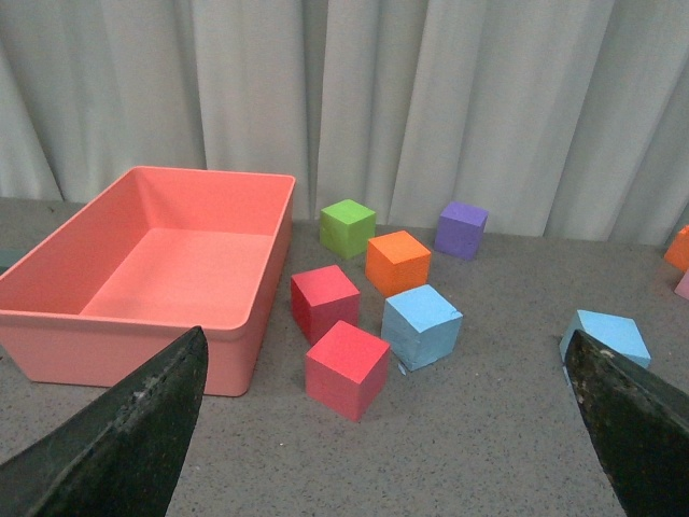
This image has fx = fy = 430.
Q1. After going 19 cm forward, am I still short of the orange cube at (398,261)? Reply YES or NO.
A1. YES

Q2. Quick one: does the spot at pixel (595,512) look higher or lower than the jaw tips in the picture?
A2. lower

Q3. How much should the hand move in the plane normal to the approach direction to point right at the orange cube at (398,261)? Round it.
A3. right 6 cm; down 20 cm

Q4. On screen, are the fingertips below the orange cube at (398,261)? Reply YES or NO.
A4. YES

